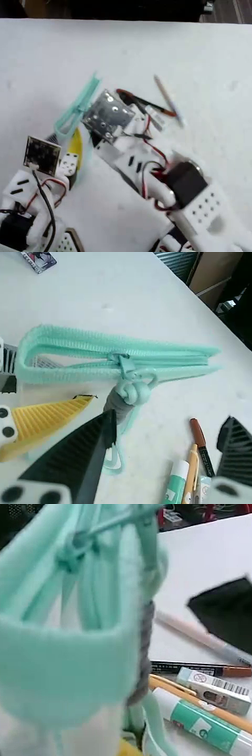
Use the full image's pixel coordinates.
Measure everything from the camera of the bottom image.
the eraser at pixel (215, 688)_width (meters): 0.020
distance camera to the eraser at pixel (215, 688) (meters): 0.299
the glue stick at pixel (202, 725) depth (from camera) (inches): 10.8
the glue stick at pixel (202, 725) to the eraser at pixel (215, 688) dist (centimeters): 3.9
